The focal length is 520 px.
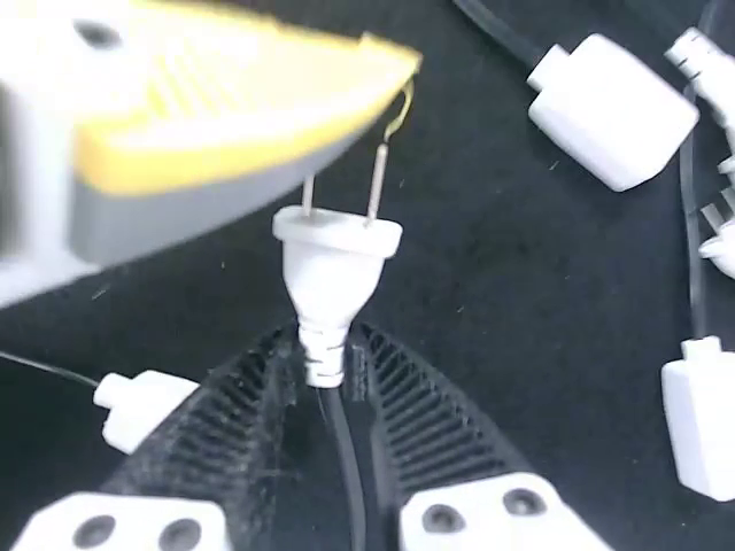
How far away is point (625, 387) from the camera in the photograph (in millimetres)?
200

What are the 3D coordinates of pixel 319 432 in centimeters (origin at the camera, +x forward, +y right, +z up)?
(18.6, -1.5, -5.8)

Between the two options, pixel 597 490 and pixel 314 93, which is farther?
pixel 597 490

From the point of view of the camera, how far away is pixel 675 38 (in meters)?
0.20

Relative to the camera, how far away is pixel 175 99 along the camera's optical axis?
0.06 m

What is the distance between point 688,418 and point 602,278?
0.06 metres

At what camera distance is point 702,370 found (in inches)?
7.54

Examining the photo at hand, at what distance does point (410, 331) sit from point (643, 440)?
3.93 inches

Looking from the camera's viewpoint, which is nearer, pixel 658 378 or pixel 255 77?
pixel 255 77

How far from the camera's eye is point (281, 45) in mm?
79

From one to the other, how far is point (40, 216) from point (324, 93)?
1.64 inches

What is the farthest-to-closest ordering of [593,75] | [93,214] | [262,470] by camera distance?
[593,75] > [262,470] > [93,214]

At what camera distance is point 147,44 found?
6.0 centimetres

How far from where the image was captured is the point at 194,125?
61 millimetres

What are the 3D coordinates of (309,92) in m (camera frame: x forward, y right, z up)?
(0.077, -0.008, 0.026)

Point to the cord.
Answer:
(343, 459)

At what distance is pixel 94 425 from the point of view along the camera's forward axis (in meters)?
0.18

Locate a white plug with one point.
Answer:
[337, 257]

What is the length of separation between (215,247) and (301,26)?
0.09m
